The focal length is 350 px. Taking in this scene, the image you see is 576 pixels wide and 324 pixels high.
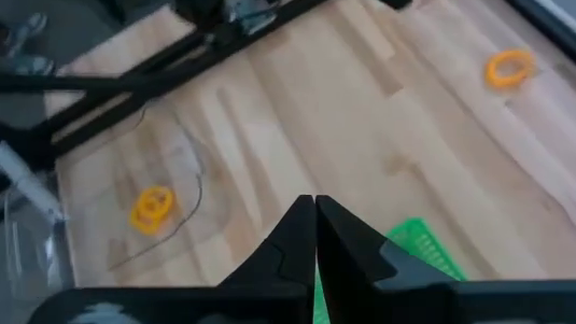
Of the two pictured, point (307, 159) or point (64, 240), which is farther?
point (64, 240)

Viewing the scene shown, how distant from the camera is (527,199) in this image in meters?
0.386

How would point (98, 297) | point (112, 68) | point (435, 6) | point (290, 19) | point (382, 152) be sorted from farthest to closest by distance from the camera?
1. point (112, 68)
2. point (290, 19)
3. point (435, 6)
4. point (382, 152)
5. point (98, 297)

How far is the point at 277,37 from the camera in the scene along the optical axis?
546 millimetres

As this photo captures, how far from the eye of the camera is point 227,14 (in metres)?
0.516

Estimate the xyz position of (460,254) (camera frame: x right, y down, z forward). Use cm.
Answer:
(18.9, 10.1, 38.6)

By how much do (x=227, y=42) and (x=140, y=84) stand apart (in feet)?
0.481

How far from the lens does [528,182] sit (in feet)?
1.283

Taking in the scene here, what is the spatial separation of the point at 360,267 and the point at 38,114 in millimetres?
683

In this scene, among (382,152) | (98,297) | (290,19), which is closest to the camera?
(98,297)

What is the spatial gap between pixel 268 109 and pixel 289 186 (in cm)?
12.1

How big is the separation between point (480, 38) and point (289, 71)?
0.863 ft

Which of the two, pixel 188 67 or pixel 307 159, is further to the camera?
pixel 188 67

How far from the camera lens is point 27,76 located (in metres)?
0.448

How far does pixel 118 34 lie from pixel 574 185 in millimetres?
723

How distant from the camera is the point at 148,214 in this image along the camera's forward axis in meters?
0.496

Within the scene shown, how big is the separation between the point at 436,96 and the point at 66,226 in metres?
0.565

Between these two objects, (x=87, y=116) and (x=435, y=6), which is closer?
(x=435, y=6)

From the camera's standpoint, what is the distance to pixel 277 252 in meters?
0.069

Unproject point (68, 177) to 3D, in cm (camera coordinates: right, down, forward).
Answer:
(-35.3, 2.4, 55.9)

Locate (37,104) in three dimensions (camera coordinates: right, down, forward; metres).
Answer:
(-0.436, -0.099, 0.601)

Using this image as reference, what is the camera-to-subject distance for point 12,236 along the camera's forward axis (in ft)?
1.452

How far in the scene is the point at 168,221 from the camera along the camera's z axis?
0.489 meters
